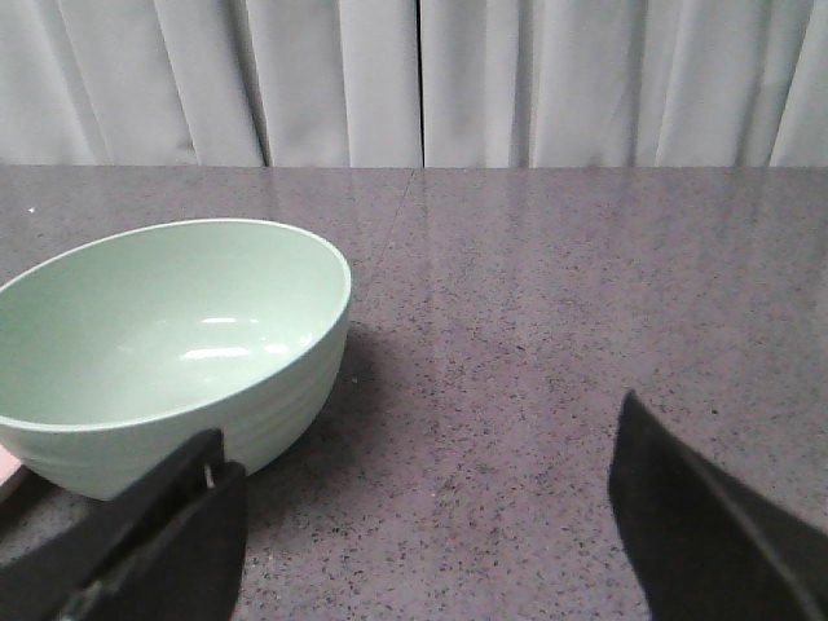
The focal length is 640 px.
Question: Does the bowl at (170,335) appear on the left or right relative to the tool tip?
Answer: left

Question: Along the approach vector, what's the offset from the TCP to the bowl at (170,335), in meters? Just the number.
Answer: 0.293

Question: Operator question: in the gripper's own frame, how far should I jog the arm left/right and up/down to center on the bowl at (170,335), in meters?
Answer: 0.166 left; 0.105 down

